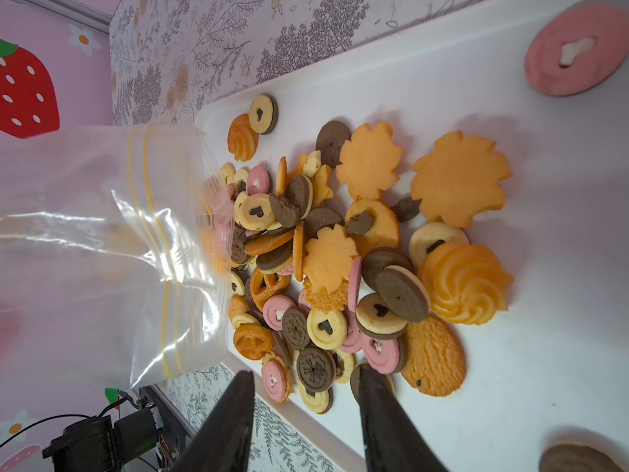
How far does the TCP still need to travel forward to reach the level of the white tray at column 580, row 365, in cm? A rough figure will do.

2

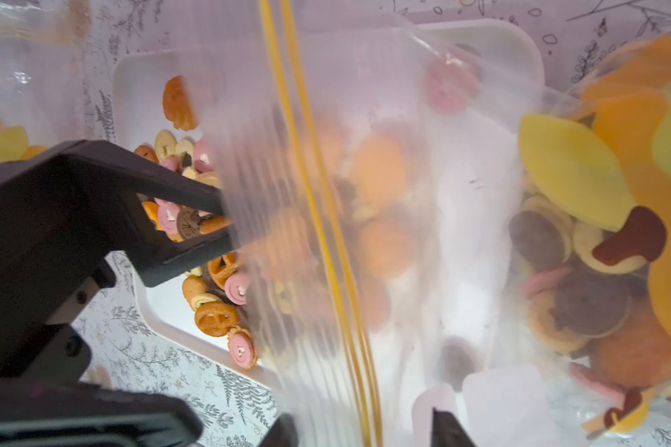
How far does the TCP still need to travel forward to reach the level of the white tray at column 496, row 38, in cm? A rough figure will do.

14

